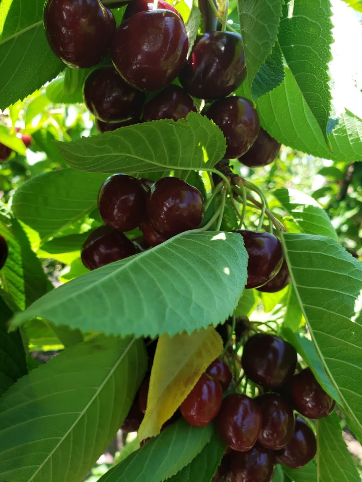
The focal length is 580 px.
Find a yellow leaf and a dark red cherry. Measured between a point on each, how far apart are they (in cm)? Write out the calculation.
Yellow leaf: pixel (177, 374), depth ≈ 22.7 cm
Dark red cherry: pixel (150, 49), depth ≈ 20.5 cm
Difference in the image plane ≈ 12.1 cm
Depth difference = 22.7 − 20.5 = 2.2 cm
Distance = √(difference in the image plane² + depth difference²) = √(12.1² + 2.2²) = 12.3 cm
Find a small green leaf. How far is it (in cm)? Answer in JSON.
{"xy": [149, 147], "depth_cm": 20.9}
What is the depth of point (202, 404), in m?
0.234
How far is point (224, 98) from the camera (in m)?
0.240
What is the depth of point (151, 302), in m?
0.163
